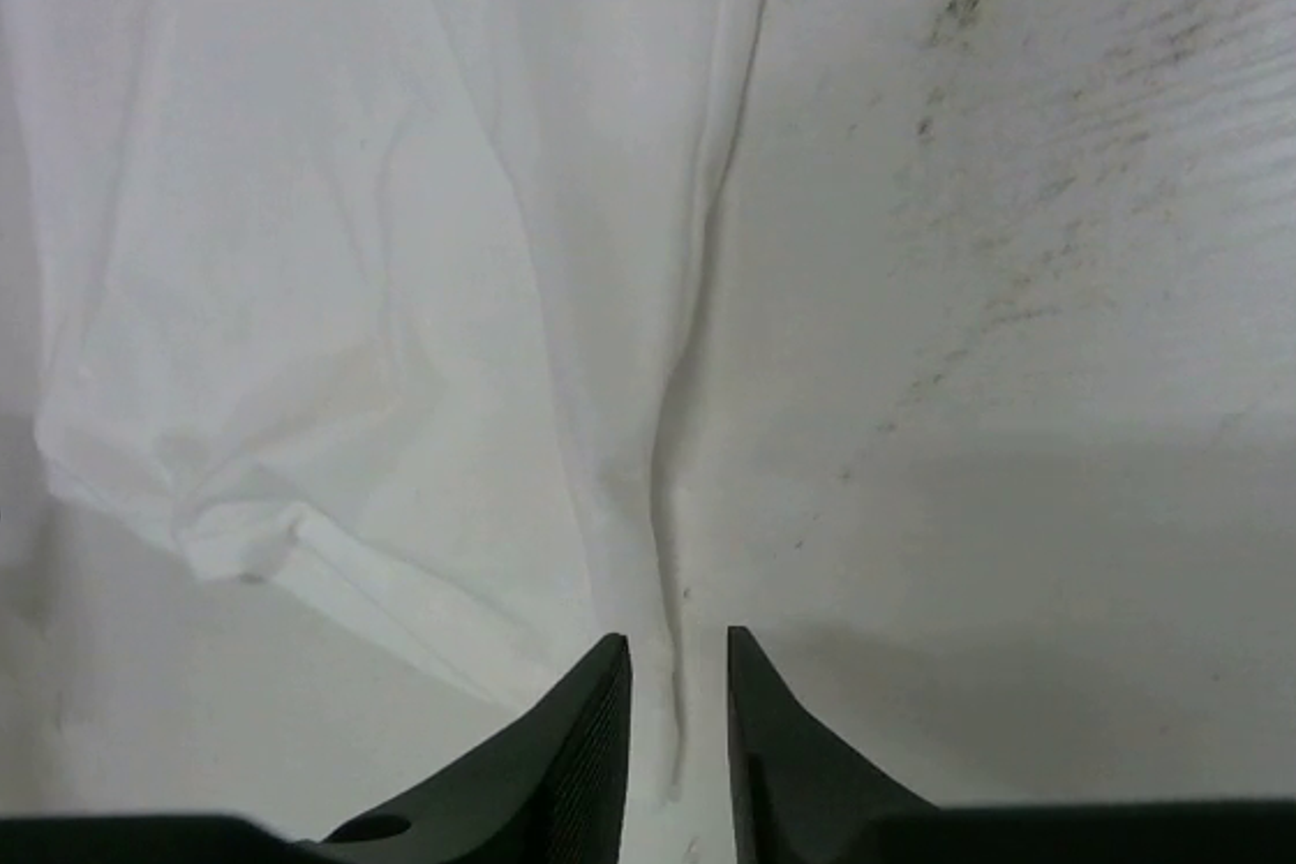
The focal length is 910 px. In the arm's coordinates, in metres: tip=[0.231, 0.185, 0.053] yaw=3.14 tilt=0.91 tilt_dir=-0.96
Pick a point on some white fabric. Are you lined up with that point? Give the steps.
White fabric: pixel (370, 225)
Going straight down, the gripper lands at: (790, 604)
Offset right in the image ≈ -0.118 m
Offset up in the image ≈ 0.084 m
Image right, in the arm's axes = (cos(yaw), sin(yaw)) = (cos(3.14), sin(3.14)) = (-1.000, 0.002)
Image up, in the arm's axes = (-sin(yaw), cos(yaw)) = (-0.002, -1.000)
Move = offset right · image right + offset up · image up = -0.118 · (-1.000, 0.002) + 0.084 · (-0.002, -1.000) = (0.118, -0.084) m
Goal = tip + move = (0.231, 0.185) + (0.118, -0.084) = (0.349, 0.101) m
Distance to move = √(0.118² + (-0.084)²) = 0.145 m
Lined up (within 0.02 m)? 0.145 ≥ 0.02, so no
